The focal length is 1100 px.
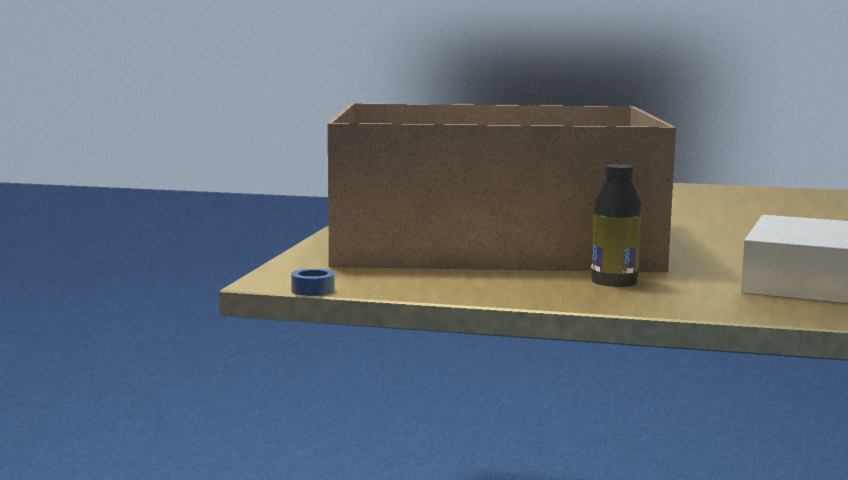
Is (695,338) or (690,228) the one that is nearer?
(695,338)

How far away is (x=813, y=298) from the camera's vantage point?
45.96 inches

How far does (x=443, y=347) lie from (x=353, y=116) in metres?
1.89

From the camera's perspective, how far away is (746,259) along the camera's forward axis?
46.75 inches

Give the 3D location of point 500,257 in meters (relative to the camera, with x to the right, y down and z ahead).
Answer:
(0.090, 0.021, 1.294)

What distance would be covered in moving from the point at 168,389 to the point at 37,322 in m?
0.86

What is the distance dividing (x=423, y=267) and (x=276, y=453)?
1.37m

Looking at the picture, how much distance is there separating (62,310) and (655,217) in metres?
2.90

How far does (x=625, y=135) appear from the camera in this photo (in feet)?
4.14

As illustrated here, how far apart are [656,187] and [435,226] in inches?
10.24

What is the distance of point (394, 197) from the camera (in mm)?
1283

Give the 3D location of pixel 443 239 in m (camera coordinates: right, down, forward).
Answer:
(0.023, -0.001, 1.292)

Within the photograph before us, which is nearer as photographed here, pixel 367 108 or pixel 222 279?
pixel 367 108

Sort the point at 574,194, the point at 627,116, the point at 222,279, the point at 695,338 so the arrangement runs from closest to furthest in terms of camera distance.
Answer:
the point at 695,338
the point at 574,194
the point at 627,116
the point at 222,279

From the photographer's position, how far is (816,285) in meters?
1.16

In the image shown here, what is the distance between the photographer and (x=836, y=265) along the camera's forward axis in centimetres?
115.2

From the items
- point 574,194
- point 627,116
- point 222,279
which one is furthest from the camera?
point 222,279

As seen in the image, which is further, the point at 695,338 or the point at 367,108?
the point at 367,108

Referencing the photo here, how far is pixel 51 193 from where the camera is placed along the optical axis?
20.272 ft

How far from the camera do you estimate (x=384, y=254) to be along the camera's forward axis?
51.07 inches

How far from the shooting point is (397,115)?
1559 mm

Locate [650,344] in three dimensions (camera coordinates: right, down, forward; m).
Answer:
(0.226, 0.104, 1.098)

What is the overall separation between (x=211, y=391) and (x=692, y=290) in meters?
1.98
